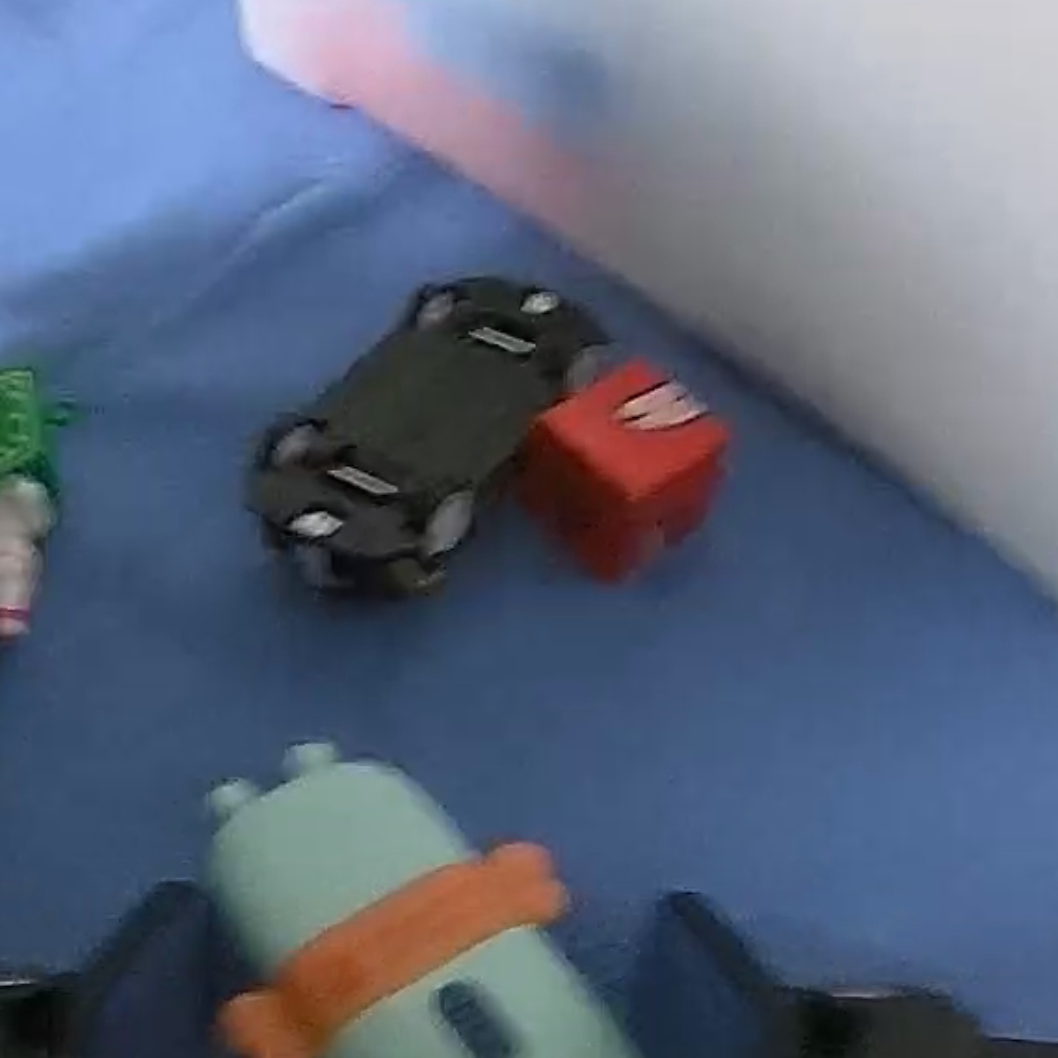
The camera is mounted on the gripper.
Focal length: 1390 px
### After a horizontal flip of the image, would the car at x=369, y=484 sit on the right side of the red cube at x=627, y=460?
yes

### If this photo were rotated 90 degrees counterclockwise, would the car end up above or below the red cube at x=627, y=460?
below

